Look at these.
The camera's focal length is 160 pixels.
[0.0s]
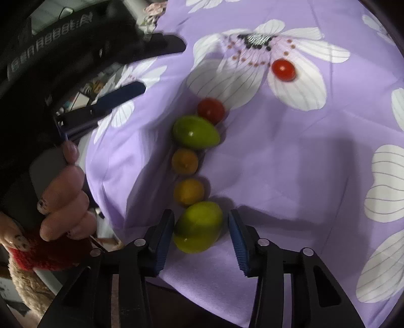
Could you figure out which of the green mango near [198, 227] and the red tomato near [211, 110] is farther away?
red tomato
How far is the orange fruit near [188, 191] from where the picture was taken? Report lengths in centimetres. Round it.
13
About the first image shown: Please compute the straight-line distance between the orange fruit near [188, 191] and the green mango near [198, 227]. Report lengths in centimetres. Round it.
3
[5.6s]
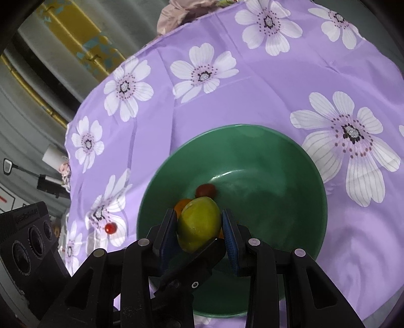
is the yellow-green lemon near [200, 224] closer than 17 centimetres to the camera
yes
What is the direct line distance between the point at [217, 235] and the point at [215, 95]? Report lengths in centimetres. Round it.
35
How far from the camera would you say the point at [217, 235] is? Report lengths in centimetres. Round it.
11
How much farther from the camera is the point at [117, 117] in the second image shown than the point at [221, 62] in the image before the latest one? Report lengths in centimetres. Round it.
35
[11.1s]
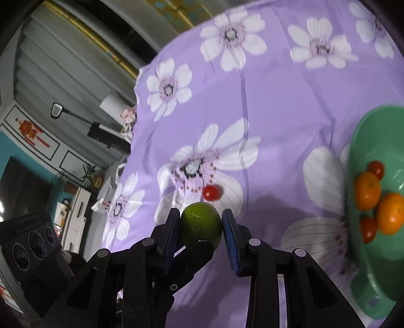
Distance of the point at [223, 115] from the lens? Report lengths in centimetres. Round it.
34
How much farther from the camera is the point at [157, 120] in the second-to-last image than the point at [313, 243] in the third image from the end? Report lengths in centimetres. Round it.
34
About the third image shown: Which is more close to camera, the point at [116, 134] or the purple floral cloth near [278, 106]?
purple floral cloth near [278, 106]
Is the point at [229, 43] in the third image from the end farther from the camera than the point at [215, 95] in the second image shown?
no
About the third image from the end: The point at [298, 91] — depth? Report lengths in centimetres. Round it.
12
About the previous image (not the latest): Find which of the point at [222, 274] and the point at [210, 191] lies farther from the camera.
point at [210, 191]
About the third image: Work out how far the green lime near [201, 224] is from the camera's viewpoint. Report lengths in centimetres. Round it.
10
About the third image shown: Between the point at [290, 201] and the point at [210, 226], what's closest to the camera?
point at [210, 226]
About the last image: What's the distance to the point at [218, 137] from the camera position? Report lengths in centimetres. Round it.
31
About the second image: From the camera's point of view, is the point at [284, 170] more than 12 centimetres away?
yes
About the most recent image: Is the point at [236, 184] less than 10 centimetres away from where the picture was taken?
no
